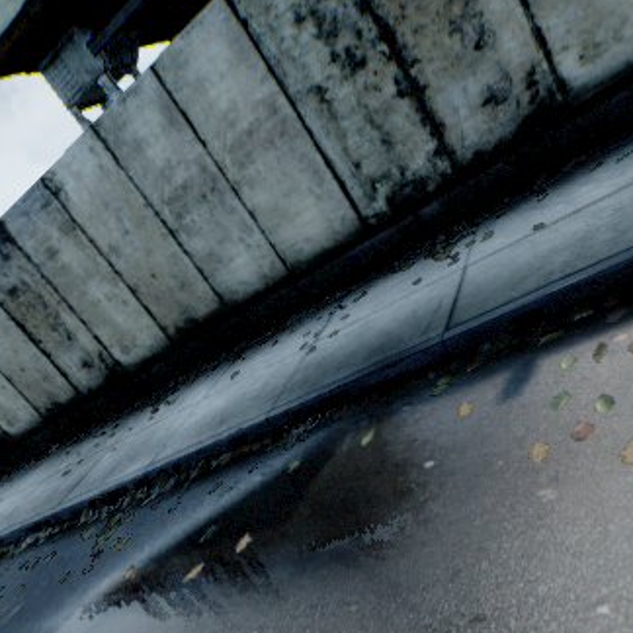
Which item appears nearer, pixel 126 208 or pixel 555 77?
pixel 555 77

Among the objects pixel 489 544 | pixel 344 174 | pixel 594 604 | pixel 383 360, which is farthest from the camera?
pixel 344 174

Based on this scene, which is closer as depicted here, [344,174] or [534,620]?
[534,620]

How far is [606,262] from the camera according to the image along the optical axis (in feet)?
14.3

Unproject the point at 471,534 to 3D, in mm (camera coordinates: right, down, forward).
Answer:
(777, 1095, 2988)

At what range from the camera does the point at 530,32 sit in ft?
21.6

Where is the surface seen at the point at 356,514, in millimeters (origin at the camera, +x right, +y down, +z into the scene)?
(251, 1254, 3768)

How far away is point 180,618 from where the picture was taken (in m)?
3.89

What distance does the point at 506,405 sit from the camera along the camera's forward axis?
3884 mm

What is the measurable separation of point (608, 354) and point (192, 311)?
6.60 meters

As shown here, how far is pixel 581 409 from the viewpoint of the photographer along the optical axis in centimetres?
340

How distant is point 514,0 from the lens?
21.4 feet

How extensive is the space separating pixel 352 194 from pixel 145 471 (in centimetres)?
403

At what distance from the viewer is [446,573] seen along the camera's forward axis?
9.31 ft

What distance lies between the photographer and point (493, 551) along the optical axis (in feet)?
9.16

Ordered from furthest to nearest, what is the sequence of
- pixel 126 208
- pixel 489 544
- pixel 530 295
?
pixel 126 208
pixel 530 295
pixel 489 544

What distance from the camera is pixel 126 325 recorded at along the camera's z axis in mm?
9802

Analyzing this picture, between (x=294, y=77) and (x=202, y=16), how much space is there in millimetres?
1179

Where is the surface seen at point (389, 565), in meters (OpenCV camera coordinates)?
(0.39, 1.32, 3.13)

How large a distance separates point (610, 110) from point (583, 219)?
186 centimetres

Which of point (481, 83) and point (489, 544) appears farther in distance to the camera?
point (481, 83)

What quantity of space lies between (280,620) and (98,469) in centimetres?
555

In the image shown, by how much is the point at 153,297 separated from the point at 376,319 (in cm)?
425
